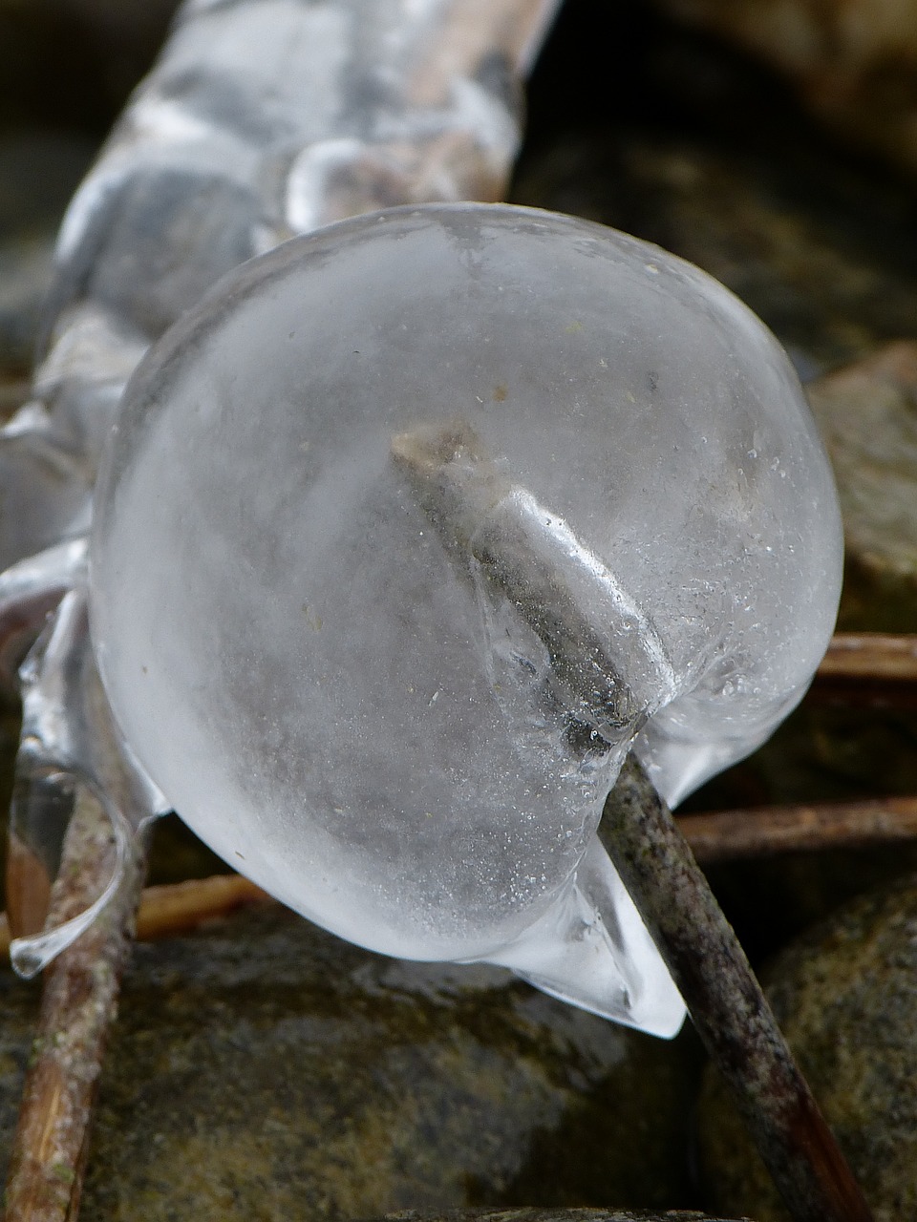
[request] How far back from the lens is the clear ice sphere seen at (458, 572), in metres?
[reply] It's roughly 0.101m from the lens.
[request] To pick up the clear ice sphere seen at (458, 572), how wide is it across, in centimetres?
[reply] 4.5cm
